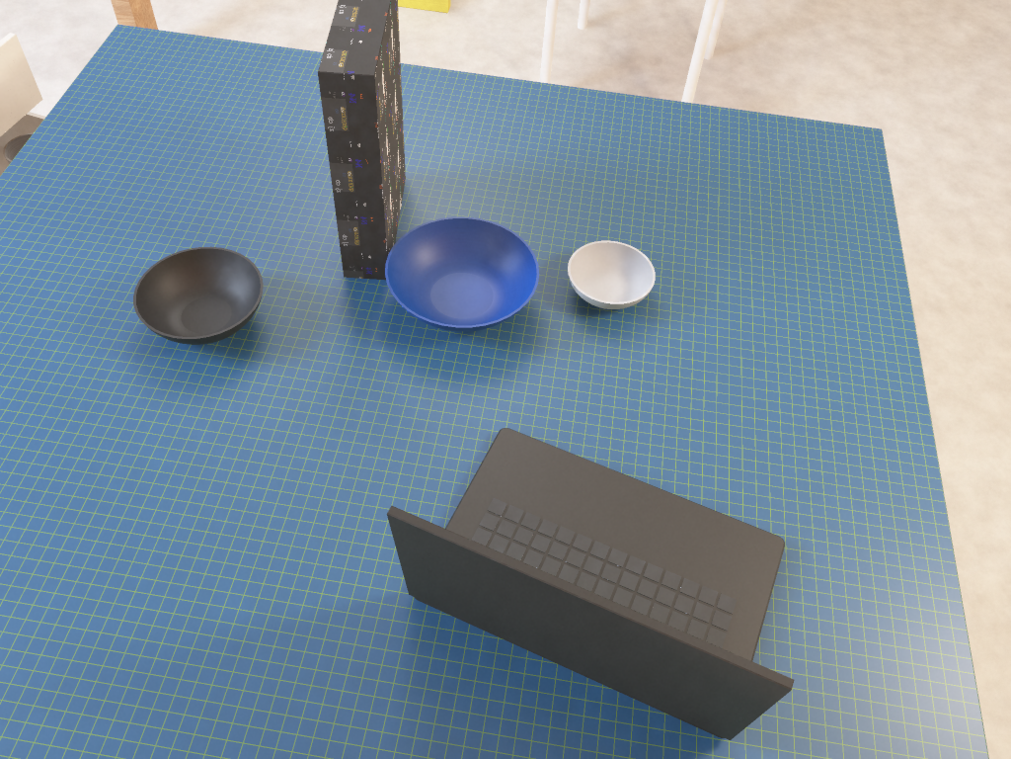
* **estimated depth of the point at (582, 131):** 134 cm
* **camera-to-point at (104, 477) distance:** 94 cm
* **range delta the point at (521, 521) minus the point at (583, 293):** -17 cm
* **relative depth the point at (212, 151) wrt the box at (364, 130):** 31 cm
